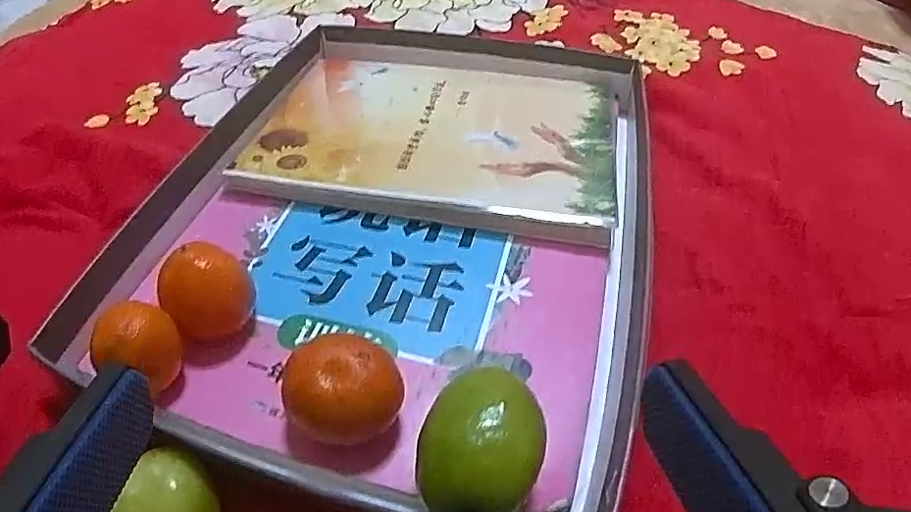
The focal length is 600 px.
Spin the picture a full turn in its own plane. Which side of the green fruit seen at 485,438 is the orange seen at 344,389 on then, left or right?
left
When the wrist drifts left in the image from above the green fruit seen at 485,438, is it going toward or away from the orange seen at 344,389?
toward
